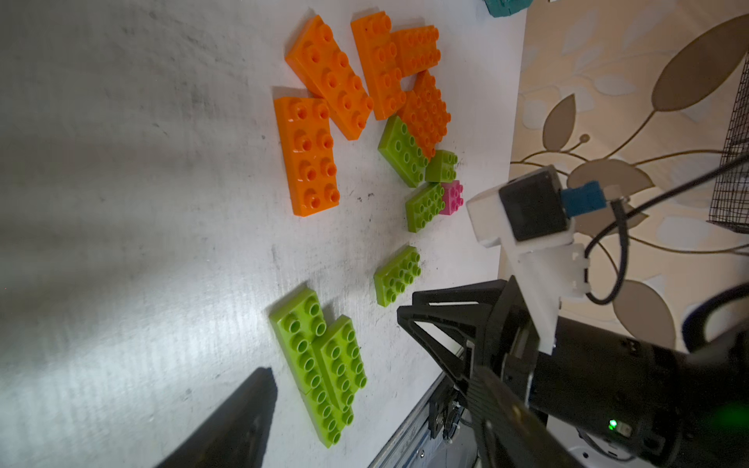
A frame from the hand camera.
Question: A stop to keep the small green square brick at 425,203 from being dragged toward the gripper should go on which side of the small green square brick at 425,203, left or right, in the camera's view?
Answer: left

Question: In a depth map from this camera where larger values mean farther, would the orange brick at 316,59 have a larger value than the small green square brick at 425,203?
Answer: no

